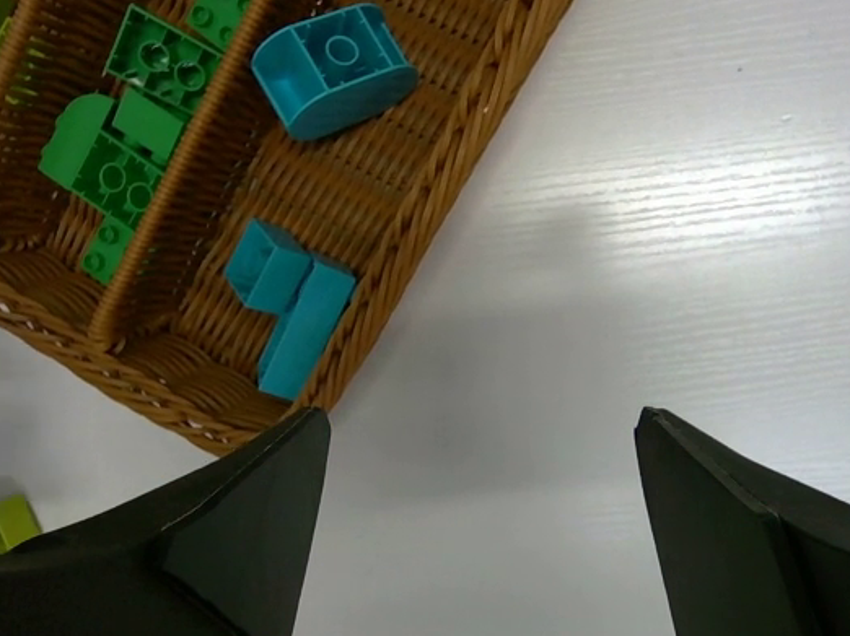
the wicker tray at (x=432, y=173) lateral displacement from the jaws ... Left: 0.8 inches.
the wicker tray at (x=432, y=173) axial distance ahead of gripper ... 5.1 inches.
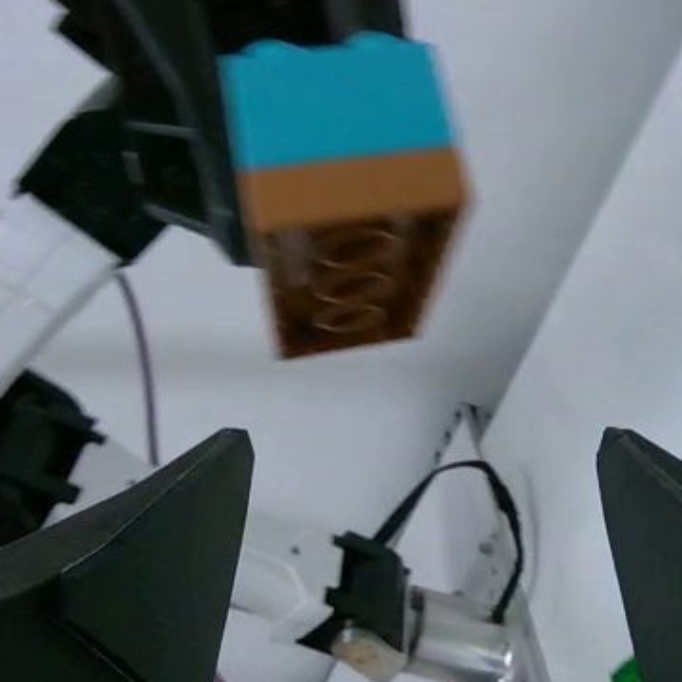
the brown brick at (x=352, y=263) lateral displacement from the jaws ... Left: 0.4 inches.
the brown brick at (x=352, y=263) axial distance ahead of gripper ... 0.3 inches.
